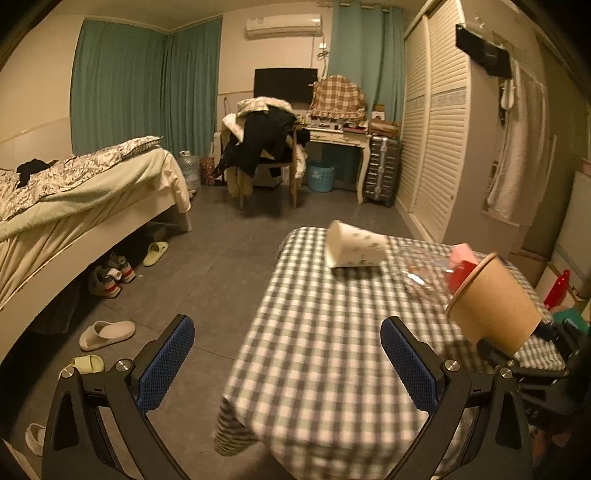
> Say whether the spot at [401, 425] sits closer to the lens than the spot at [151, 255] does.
Yes.
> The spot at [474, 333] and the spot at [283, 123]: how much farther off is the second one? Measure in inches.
Around 44 inches.
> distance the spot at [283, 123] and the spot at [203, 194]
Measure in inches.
Around 50 inches.
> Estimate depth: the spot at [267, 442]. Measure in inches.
Around 5 inches.
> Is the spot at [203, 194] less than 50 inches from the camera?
No.
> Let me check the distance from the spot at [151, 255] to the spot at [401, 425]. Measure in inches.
Around 54 inches.
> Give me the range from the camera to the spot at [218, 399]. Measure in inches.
Around 23 inches.
